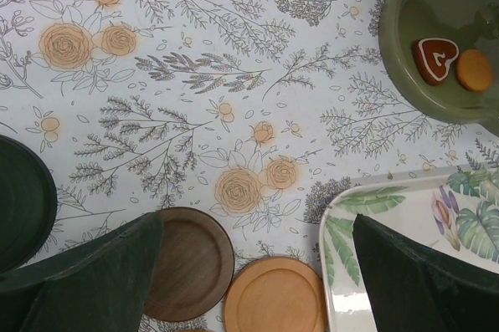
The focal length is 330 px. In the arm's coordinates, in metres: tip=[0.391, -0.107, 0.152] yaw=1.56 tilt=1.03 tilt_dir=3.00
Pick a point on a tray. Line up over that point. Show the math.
Tray: pixel (449, 213)
Where the gripper would land: (225, 225)
Offset right in the picture ≈ 0.212 m
Offset up in the picture ≈ 0.013 m
Picture right, in the arm's axes = (cos(yaw), sin(yaw)) = (cos(1.56), sin(1.56)) = (0.011, 1.000)
Picture up, in the arm's axes = (-sin(yaw), cos(yaw)) = (-1.000, 0.011)
Move = offset right × picture right + offset up × picture up = 0.212 × (0.011, 1.000) + 0.013 × (-1.000, 0.011) = (-0.011, 0.212) m
Goal = tip + move = (0.391, -0.107) + (-0.011, 0.212) = (0.380, 0.105) m
Length of the move = √((-0.011)² + 0.212²) = 0.212 m
Already lined up (within 0.02 m)? 0.212 ≥ 0.02, so no
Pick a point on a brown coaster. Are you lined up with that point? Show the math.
Brown coaster: pixel (194, 271)
Where the gripper would land: (225, 225)
Offset right in the picture ≈ -0.024 m
Offset up in the picture ≈ -0.036 m
Picture right, in the arm's axes = (cos(yaw), sin(yaw)) = (cos(1.56), sin(1.56)) = (0.011, 1.000)
Picture up, in the arm's axes = (-sin(yaw), cos(yaw)) = (-1.000, 0.011)
Move = offset right × picture right + offset up × picture up = -0.024 × (0.011, 1.000) + (-0.036) × (-1.000, 0.011) = (0.036, -0.024) m
Goal = tip + move = (0.391, -0.107) + (0.036, -0.024) = (0.427, -0.131) m
Length of the move = √(0.036² + (-0.024)²) = 0.043 m
Lined up (within 0.02 m)? 0.043 ≥ 0.02, so no
